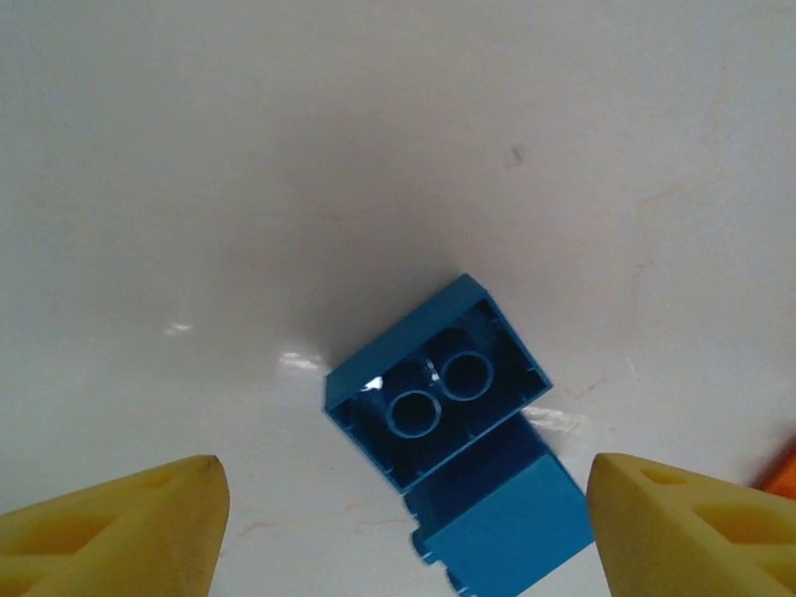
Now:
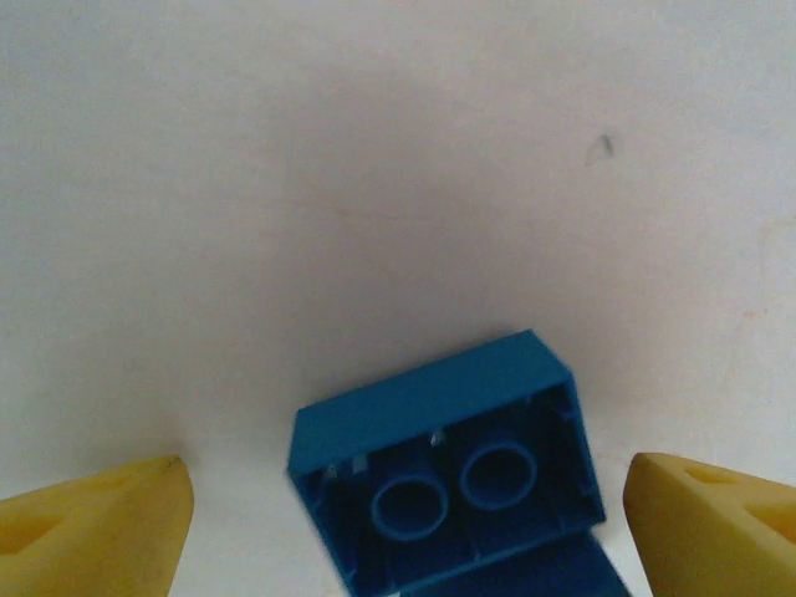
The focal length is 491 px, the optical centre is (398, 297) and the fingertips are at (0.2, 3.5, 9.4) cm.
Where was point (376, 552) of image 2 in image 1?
[403, 451]
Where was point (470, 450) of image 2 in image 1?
[442, 363]
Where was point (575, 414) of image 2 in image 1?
[501, 319]
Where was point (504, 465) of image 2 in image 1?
[469, 369]
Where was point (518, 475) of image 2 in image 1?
[481, 373]
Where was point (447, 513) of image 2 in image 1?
[441, 411]
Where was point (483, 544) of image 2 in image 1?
[473, 426]
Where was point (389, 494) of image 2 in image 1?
[397, 408]
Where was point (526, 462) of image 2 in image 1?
[483, 361]
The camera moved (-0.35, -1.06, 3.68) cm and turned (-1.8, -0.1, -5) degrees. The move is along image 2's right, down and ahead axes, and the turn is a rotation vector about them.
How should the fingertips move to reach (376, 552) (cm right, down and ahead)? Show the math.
Same point in image 1: (403, 451)
Lens distortion: small
Without the rotation = (403, 451) rotated by (1.8, 0.1, 5) degrees = (391, 434)
Parallax in y = 434 - 552 = -118 px
Pixels from centre = 434 - 297 = 137 px
Depth = (focal length · move down - pixels from centre · move ahead) / parallax = (491 · (-1.06) - 137 · 3.68) / (-118) = (-520.46 - 504.16) / (-118) = -1024.62 / (-118) = 8.7 cm
Right of the camera = (x - centre x) · depth / focal length = (376 - 398) · 8.7 / 491 = -0.4 cm
Down from the camera = (y - centre y) · depth / focal length = (552 - 297) · 8.7 / 491 = 4.5 cm
Offset = (right, down, depth) - fingertips = (-0.4, 4.5, 8.7) - (0.2, 3.5, 9.4) = (-0.6, 1.0, -0.7) cm
Between the fingers? yes
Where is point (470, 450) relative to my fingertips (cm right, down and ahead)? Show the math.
Same point in image 1: (442, 363)
Lens distortion: small
Without the rotation = (442, 363) rotated by (1.8, 0.1, 5) degrees = (437, 351)
Parallax in y = 351 - 450 = -99 px
Pixels from centre = 351 - 297 = 54 px
Depth = (focal length · move down - pixels from centre · move ahead) / parallax = (491 · (-1.06) - 54 · 3.68) / (-99) = (-520.46 - 198.72) / (-99) = -719.18 / (-99) = 7.3 cm
Right of the camera = (x - centre x) · depth / focal length = (470 - 398) · 7.3 / 491 = 1.1 cm
Down from the camera = (y - centre y) · depth / focal length = (450 - 297) · 7.3 / 491 = 2.3 cm
Offset = (right, down, depth) - fingertips = (1.1, 2.3, 7.3) - (0.2, 3.5, 9.4) = (0.9, -1.2, -2.1) cm
Between the fingers? no
